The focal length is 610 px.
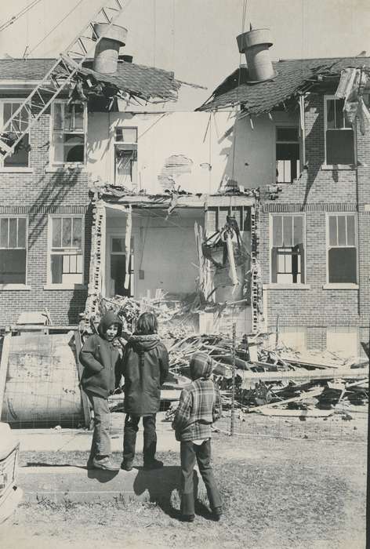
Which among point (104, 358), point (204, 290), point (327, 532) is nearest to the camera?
point (327, 532)

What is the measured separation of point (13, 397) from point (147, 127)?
13.9 metres

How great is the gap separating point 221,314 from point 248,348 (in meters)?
3.63

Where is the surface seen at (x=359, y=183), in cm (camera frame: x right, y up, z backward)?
(569, 295, -1988)

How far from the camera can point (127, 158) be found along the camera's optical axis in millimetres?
21672

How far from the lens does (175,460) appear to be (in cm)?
814

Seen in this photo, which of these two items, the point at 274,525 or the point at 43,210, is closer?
the point at 274,525

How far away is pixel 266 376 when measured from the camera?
42.9 feet

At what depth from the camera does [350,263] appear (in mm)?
19766

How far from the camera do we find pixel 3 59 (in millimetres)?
23125

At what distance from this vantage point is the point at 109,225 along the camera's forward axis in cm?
2166

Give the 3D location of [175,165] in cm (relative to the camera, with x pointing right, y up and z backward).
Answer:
(-35, 383, -2147)

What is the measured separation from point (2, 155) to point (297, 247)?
996 centimetres

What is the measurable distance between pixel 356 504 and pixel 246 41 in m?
18.7

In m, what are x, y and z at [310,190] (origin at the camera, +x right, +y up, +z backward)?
(4.11, 2.77, -20.02)

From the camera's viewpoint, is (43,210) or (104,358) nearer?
(104,358)

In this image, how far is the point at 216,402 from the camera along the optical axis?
6.38m

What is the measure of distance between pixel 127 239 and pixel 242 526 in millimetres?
13650

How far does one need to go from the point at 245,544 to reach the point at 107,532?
1.33m

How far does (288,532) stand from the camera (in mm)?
5809

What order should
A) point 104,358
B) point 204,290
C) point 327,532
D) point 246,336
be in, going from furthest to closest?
point 204,290 → point 246,336 → point 104,358 → point 327,532

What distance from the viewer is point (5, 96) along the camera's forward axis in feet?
66.6

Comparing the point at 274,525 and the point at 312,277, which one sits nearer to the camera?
the point at 274,525
